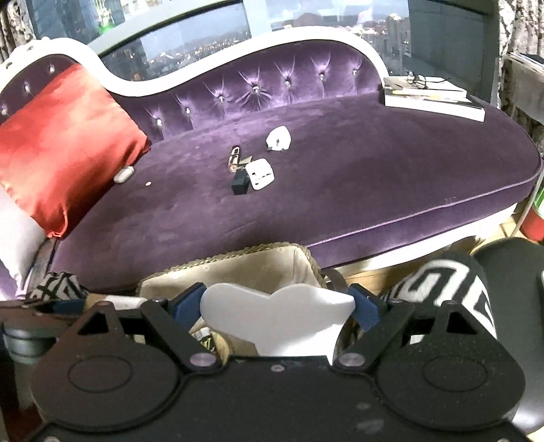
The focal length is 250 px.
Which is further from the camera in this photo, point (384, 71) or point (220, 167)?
point (384, 71)

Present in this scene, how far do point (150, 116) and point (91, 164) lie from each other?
0.25 meters

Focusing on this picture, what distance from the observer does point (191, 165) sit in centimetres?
48.0

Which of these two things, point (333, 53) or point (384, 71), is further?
point (384, 71)

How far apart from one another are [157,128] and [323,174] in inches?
21.14

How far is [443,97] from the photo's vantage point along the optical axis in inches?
18.58

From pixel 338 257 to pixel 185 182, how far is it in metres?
0.29

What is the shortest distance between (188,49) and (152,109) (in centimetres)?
26.1

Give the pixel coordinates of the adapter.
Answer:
[260,174]

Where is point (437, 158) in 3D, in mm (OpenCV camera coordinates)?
(269, -112, 363)

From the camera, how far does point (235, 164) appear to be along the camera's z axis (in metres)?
0.41

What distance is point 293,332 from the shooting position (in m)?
0.11

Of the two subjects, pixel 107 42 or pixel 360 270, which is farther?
pixel 107 42

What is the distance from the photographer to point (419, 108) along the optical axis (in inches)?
19.21

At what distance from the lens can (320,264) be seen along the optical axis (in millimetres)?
337

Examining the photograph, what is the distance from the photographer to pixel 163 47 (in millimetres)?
637

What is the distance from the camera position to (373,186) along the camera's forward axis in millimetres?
344

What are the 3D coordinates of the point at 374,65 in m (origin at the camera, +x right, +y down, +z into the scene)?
(0.289, -0.483, 0.623)
